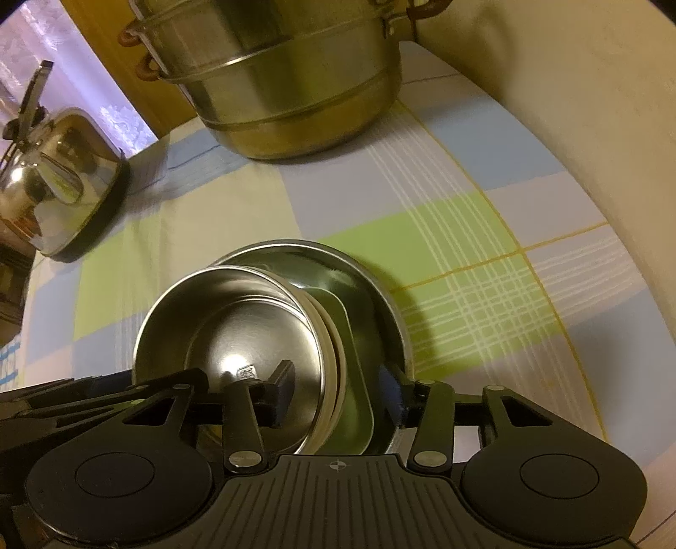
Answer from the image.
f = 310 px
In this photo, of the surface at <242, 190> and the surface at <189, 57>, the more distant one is the surface at <242, 190>.
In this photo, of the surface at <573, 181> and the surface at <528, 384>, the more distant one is the surface at <573, 181>.
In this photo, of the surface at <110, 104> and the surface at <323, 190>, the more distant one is the surface at <110, 104>.
